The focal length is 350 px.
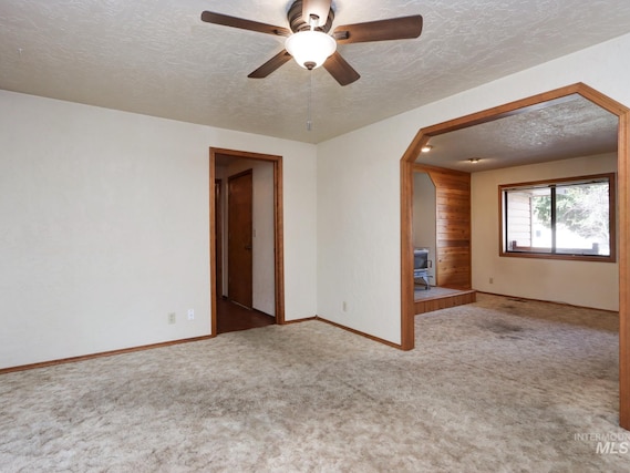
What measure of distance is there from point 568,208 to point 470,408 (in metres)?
4.99

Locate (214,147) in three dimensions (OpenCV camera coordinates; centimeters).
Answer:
(-116, -101, 392)

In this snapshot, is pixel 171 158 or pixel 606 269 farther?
pixel 606 269

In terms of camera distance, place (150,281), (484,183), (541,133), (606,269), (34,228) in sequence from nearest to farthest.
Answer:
1. (34,228)
2. (150,281)
3. (541,133)
4. (606,269)
5. (484,183)

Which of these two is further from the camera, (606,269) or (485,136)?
(606,269)

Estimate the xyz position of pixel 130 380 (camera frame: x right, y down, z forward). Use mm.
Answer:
(-1493, 1160, 2727)

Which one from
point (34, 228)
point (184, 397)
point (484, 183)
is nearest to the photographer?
point (184, 397)

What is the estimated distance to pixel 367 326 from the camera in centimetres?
399

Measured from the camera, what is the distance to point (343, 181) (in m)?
4.34

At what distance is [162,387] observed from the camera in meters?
2.63

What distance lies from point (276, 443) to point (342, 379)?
0.97 metres

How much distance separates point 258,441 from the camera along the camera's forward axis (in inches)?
77.7

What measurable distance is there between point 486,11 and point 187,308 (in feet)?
11.7

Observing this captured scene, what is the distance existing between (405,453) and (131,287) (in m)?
2.86

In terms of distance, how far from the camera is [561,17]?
6.50 ft

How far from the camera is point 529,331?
168 inches

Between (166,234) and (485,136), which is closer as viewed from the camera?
(166,234)

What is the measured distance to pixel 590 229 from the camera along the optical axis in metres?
5.66

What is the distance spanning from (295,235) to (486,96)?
8.65 feet

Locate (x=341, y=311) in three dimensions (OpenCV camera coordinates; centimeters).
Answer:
(33, 95, 437)

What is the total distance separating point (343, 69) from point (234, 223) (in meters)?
4.22

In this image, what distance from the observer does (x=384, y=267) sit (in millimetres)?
3775

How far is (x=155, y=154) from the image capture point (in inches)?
140
